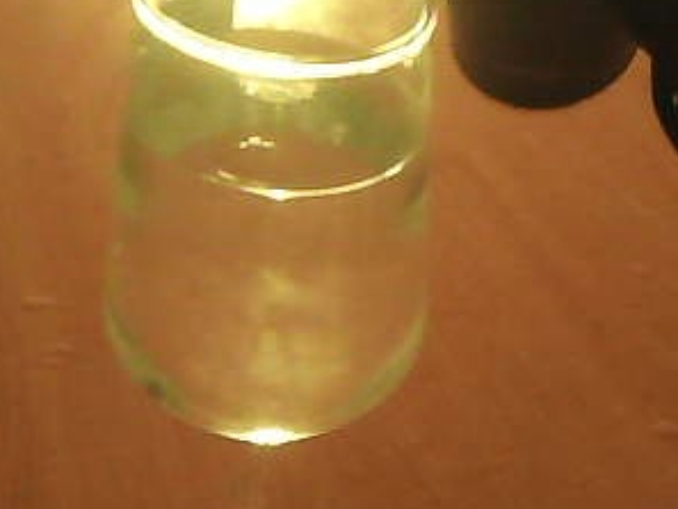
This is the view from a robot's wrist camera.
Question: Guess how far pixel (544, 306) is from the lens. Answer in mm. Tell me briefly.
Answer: Pixel (544, 306) sits 477 mm from the camera.

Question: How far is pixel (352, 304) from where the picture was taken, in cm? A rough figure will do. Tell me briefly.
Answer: From the viewpoint of this photo, pixel (352, 304) is 21 cm away.

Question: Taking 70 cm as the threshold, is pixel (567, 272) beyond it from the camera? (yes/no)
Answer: No.

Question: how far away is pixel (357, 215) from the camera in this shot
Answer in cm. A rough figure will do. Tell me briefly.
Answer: Along the camera's viewing axis, pixel (357, 215) is 20 cm out.

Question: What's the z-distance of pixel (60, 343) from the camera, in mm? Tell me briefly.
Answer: Relative to the camera, pixel (60, 343) sits at a depth of 431 mm.

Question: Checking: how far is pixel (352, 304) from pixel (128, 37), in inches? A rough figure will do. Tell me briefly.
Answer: The vector from pixel (352, 304) to pixel (128, 37) has a length of 18 in.

